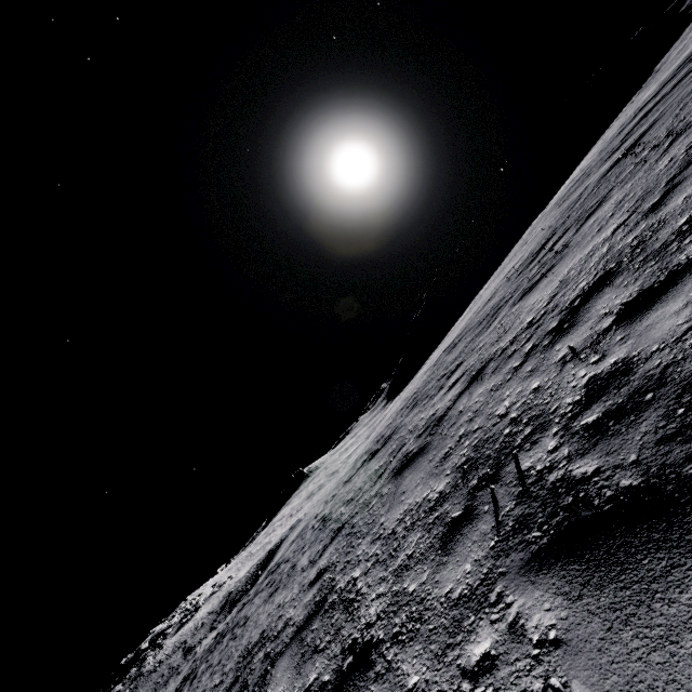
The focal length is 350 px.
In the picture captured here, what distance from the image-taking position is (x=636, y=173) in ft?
18.5

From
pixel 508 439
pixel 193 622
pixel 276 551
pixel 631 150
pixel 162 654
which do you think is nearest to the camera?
pixel 508 439

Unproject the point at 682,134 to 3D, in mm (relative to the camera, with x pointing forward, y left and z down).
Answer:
(4812, -4685, -2940)

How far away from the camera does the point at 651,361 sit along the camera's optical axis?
85.2 inches

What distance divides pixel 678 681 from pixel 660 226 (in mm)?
3749

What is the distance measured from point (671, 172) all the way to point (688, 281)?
2775mm

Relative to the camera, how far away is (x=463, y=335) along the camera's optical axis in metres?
10.4

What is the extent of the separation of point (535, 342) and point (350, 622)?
358 centimetres

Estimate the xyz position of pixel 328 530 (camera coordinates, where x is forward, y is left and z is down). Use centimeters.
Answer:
(777, 40, 414)

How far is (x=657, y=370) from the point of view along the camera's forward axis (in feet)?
6.78

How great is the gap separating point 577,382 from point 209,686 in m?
9.95

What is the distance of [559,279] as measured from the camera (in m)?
5.19

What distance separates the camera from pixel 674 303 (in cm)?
236

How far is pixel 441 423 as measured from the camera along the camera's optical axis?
5.41 m

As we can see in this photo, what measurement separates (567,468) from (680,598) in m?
0.98

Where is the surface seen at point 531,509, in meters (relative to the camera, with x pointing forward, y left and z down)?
(2.19, -1.17, 1.03)

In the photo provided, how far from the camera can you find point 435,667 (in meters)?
1.96

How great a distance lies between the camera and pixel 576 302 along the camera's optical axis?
383cm

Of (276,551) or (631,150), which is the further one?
(276,551)

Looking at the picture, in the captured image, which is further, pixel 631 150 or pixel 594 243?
pixel 631 150

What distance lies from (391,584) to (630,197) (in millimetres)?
5860

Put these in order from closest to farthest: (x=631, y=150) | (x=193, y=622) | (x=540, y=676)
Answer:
(x=540, y=676), (x=631, y=150), (x=193, y=622)

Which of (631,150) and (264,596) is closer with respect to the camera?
(631,150)
